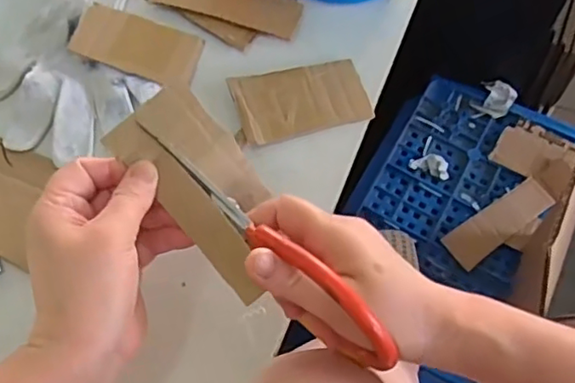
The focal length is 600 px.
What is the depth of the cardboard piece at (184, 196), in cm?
33.2
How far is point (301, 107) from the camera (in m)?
0.45
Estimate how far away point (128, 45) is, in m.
0.47
